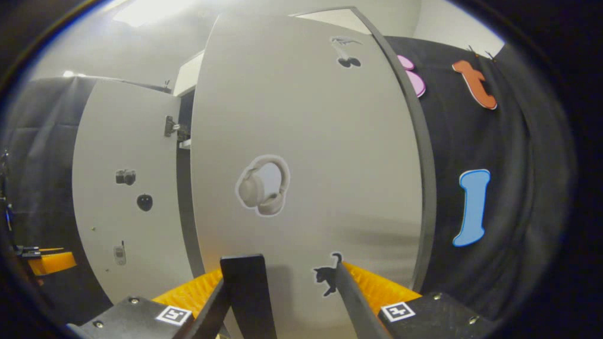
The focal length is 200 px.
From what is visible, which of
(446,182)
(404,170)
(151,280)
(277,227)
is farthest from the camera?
(446,182)

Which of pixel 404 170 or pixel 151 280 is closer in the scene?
pixel 404 170

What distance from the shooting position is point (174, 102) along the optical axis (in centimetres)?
41.2

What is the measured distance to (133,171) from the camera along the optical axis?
11.87 inches

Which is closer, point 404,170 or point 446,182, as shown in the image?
point 404,170

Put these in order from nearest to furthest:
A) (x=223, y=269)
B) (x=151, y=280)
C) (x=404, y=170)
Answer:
(x=223, y=269), (x=404, y=170), (x=151, y=280)

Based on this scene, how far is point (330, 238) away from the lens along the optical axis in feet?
0.488

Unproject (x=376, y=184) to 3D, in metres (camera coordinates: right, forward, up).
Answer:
(0.069, 0.165, -0.014)

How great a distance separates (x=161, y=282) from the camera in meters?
0.287

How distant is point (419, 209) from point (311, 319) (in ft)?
0.552

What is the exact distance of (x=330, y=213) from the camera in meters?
0.152

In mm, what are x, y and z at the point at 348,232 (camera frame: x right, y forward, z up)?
(42, 152, -60)

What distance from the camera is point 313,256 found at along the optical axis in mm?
143

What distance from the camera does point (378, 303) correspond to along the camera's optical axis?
0.248 ft

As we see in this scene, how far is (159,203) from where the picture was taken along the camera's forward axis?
352mm

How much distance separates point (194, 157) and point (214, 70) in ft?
0.342

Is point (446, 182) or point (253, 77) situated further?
point (446, 182)

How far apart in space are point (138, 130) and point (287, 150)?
0.410 meters

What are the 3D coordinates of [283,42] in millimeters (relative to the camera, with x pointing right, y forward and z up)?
(-16, 172, 166)

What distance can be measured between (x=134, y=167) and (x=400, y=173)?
48.6 centimetres

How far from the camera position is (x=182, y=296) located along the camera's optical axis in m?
0.073

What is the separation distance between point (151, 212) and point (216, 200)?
343mm

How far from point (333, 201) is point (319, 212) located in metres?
0.016
